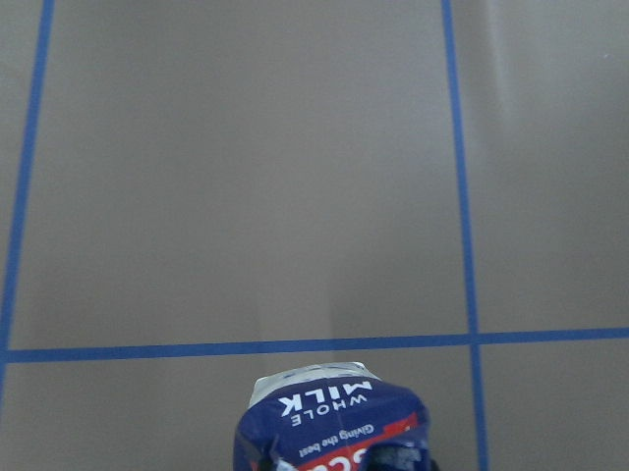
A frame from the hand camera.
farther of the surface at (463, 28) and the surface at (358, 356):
the surface at (463, 28)
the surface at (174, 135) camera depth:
41.3 cm
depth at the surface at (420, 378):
40.5 cm
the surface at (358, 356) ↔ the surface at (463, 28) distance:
36.0 cm
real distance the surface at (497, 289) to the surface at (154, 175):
33.3 cm
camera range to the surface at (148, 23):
43.2 cm
